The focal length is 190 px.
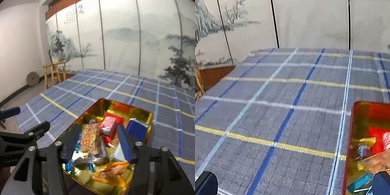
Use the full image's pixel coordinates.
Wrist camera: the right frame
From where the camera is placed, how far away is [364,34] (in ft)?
3.473

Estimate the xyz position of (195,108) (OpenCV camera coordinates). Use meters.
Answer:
(-0.248, 0.023, 0.429)

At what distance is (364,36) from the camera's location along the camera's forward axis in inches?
41.98

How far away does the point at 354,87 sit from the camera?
424mm

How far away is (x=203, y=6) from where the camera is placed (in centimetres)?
131.1

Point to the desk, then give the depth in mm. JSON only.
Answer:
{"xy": [266, 126], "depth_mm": 339}

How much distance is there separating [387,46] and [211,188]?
121.1 centimetres

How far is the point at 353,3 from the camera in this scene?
98.0cm

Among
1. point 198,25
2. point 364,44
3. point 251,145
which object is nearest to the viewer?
point 251,145

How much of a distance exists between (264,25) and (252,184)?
1212 millimetres

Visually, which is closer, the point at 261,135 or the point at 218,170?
the point at 218,170

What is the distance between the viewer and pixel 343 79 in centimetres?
46.5

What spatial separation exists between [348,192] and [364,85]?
29.0 cm

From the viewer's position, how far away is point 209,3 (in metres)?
1.289

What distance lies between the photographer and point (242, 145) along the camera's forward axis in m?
0.304

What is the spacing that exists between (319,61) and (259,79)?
0.202 meters

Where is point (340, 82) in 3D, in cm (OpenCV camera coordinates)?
(12.0, -3.9, 45.0)

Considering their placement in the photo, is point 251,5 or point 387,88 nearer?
point 387,88
